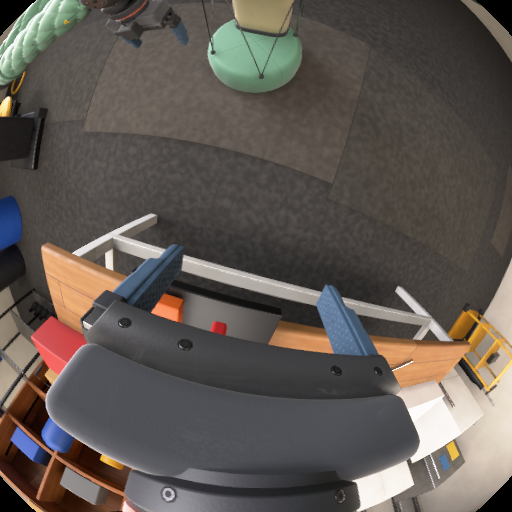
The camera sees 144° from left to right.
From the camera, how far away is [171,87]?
89.8cm

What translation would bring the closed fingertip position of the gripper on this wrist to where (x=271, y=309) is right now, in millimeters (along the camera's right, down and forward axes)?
(36, 104, 294)

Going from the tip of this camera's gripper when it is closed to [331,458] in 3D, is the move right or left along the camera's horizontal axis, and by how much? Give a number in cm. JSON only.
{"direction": "right", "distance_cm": 1.9}

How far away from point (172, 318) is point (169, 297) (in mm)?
46

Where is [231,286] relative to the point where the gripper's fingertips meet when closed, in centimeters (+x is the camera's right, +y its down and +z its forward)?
(-17.4, 20.2, 128.8)

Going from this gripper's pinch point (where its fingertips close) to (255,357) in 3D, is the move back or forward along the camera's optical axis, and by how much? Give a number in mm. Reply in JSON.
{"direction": "back", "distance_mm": 95}

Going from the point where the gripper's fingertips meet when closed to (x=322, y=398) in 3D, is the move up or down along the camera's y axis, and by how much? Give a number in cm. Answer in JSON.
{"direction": "down", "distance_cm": 2.7}

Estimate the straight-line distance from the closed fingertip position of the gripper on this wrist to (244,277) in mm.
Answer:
702

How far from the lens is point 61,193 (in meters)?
1.134

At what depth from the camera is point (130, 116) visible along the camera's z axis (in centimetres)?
95.4

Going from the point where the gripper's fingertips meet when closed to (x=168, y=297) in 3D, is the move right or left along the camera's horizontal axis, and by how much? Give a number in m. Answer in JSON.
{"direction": "left", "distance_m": 0.186}

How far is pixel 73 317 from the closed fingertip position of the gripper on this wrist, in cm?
82.4

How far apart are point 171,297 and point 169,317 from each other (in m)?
0.044

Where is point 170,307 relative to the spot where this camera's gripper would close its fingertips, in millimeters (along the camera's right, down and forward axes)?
(-172, 88, 226)

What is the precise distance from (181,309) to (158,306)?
50 millimetres

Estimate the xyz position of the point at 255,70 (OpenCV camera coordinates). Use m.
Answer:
(-0.002, -0.927, 0.718)

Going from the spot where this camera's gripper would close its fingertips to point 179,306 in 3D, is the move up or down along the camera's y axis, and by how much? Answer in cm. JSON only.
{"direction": "down", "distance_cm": 8.7}

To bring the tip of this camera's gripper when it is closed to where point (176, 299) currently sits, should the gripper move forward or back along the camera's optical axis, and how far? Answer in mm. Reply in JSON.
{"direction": "forward", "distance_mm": 253}

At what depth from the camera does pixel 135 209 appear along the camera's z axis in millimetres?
1221

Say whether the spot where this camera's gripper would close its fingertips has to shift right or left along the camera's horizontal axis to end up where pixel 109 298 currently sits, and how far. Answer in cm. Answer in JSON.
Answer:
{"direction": "left", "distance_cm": 6.0}
